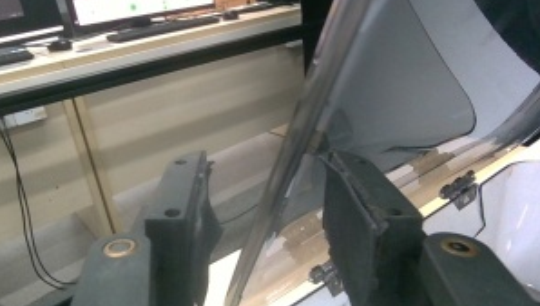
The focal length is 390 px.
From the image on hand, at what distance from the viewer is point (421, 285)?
7.2 centimetres

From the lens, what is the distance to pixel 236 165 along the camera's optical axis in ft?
6.722

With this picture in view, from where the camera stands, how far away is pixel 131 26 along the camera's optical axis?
4.958 feet

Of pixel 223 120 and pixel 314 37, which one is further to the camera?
pixel 223 120

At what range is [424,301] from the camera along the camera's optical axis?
0.236 feet

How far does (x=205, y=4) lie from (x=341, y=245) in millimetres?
1730

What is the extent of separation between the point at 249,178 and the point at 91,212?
78.0 centimetres

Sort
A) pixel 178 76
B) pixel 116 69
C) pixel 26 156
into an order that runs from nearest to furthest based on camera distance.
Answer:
pixel 116 69
pixel 26 156
pixel 178 76

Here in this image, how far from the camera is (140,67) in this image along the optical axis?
912 millimetres

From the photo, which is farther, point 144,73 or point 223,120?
point 223,120

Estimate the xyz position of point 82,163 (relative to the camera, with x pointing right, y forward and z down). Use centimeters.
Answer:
(-61.5, 123.2, 3.6)

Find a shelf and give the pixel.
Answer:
(71, 69)

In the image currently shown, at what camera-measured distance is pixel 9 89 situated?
0.772 m

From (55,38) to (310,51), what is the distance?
3.015ft

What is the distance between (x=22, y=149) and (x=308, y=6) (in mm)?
976

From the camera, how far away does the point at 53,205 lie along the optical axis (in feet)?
3.927

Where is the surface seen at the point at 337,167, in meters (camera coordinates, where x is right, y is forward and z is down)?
(0.016, 0.098, 0.004)

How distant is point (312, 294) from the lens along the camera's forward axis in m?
0.174
